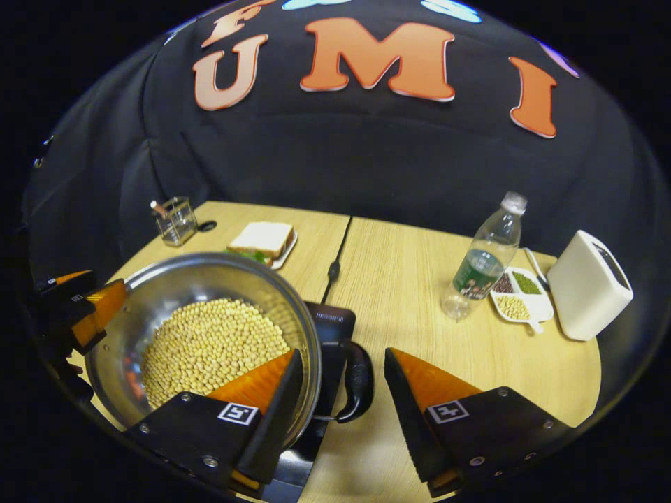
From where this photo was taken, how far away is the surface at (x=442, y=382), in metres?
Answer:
0.085 m
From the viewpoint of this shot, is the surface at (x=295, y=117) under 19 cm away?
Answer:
no
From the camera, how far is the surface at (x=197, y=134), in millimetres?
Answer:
524 mm
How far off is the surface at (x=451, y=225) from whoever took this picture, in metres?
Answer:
0.571 m
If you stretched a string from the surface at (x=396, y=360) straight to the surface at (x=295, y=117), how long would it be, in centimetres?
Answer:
58.2 cm
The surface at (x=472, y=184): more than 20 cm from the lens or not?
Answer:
yes
